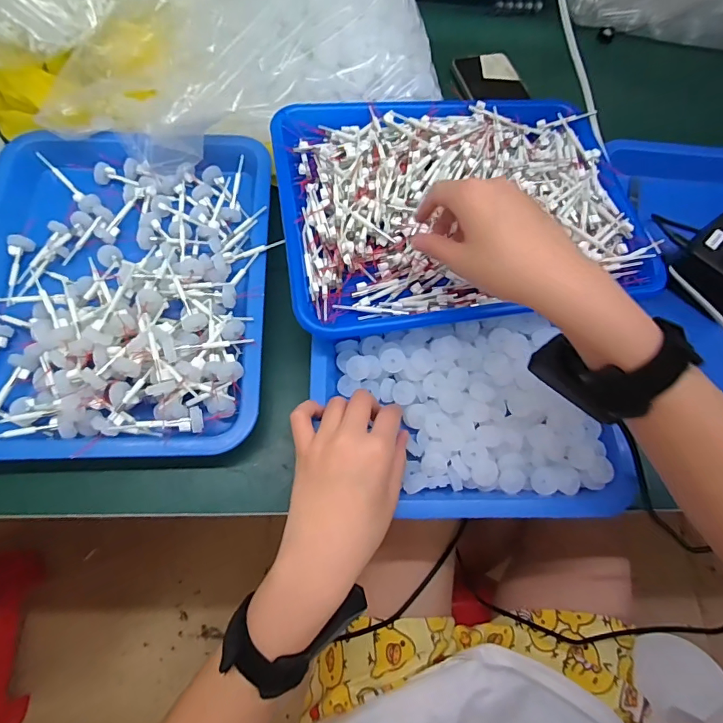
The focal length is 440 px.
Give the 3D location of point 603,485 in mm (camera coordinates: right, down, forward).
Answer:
(197, 101, 356)

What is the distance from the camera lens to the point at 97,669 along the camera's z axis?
3.108 ft

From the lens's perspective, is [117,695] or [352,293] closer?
[352,293]

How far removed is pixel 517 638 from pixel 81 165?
2.338ft

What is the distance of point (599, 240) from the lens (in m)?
0.39

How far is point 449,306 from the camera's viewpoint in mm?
376

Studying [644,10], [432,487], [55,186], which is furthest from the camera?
[644,10]

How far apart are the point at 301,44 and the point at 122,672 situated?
121.2 cm

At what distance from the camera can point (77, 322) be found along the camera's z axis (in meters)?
0.36

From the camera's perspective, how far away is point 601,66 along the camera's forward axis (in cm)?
63.5

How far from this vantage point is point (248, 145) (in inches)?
17.46

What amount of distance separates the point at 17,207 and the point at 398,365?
398mm

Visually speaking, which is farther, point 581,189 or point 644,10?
point 644,10

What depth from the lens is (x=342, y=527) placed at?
282mm

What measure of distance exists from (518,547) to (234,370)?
487 millimetres

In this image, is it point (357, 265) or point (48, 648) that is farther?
point (48, 648)

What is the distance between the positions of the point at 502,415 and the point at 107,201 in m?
0.43

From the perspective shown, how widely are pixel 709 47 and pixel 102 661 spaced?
1.54 m

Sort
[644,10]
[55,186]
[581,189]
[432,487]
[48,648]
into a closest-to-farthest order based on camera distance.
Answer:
[432,487] < [581,189] < [55,186] < [644,10] < [48,648]

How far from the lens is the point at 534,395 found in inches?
14.71

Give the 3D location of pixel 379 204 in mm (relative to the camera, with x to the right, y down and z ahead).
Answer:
(16, -138, 388)

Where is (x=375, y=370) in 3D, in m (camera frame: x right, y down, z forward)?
(0.012, 0.008, 0.380)

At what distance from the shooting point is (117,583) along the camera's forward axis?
3.276 feet
